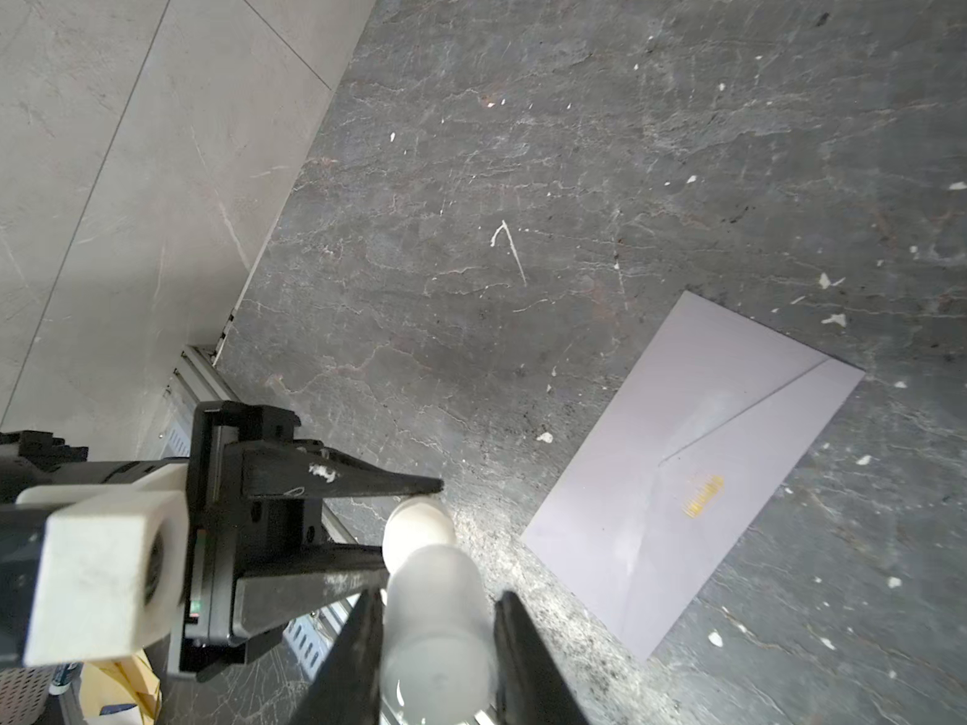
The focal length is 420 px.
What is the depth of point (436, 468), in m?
0.390
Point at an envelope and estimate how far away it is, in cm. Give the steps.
Pixel: (729, 397)
Edges: (576, 595), (775, 332)
Size in pixels = √((775 − 576)² + (595 − 332)²) = 330 px
Physical size ≈ 21.9 cm
Distance = focal length × physical size / size in pixels = 420 × 21.9 / 330 = 27.9 cm
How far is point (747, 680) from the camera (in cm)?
25.3
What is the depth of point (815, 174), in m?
0.277
